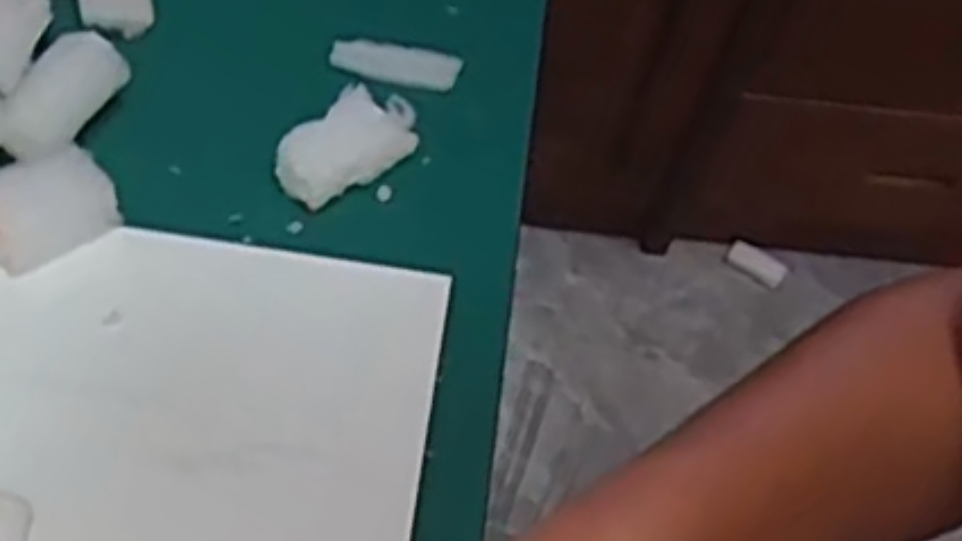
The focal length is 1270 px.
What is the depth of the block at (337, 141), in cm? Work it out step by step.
Endpoints: (284, 193), (402, 101)
Real size ≈ 5.6 cm
Size in pixels = √((402 - 284)² + (193 - 101)²) = 150 px
Distance = focal length · real size / size in pixels = 1270 · 5.6 / 150 = 47.4 cm
